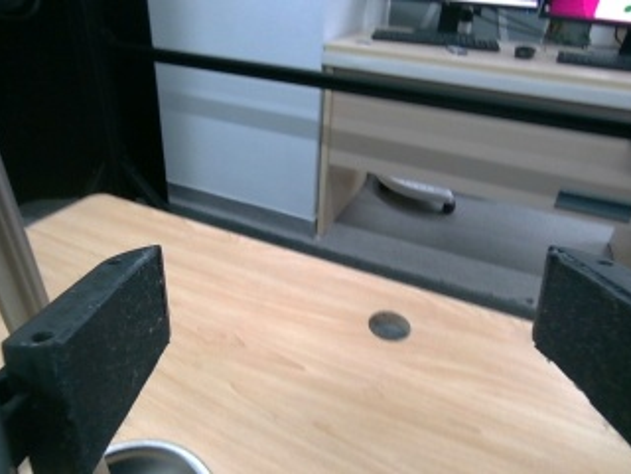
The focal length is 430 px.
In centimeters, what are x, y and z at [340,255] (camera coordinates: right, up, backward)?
(9.4, -7.1, -163.9)

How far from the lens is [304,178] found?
1622mm

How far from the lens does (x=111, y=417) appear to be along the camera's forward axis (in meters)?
0.073

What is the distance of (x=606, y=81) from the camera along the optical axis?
112.2 cm

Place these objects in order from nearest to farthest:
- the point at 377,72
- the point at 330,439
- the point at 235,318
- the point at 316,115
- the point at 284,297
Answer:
the point at 330,439, the point at 235,318, the point at 284,297, the point at 377,72, the point at 316,115

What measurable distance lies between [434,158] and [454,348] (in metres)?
1.044

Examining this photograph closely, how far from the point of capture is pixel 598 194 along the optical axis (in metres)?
1.276

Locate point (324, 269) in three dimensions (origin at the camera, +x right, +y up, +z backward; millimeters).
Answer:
(12, -44, -586)

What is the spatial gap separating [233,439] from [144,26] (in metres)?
1.542

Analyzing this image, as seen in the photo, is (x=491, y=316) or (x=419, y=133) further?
(x=419, y=133)

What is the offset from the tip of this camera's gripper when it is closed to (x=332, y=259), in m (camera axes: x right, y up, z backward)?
(0.055, -0.079, -1.500)

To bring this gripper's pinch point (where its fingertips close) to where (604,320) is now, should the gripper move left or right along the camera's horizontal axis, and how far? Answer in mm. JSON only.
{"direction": "right", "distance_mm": 42}

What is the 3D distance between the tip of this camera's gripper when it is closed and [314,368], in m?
0.356

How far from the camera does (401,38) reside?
4.848 ft

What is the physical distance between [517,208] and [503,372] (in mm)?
1787

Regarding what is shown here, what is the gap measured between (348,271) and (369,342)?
12.9cm

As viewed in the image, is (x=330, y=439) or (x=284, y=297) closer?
(x=330, y=439)

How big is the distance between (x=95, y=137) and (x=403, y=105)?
105.8cm

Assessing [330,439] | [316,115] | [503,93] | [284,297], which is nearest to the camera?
[330,439]

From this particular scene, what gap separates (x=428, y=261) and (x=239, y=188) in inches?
31.81

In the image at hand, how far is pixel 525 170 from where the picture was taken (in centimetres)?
132.8

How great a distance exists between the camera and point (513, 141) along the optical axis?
1300mm

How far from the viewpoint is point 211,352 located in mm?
453

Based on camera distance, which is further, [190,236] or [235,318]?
[190,236]

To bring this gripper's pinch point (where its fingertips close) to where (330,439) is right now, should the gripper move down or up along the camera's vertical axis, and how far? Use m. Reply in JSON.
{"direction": "down", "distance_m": 0.172}

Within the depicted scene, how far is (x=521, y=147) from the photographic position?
4.263 feet

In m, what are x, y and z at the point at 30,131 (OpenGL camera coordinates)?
(-1.014, 0.376, -1.513)
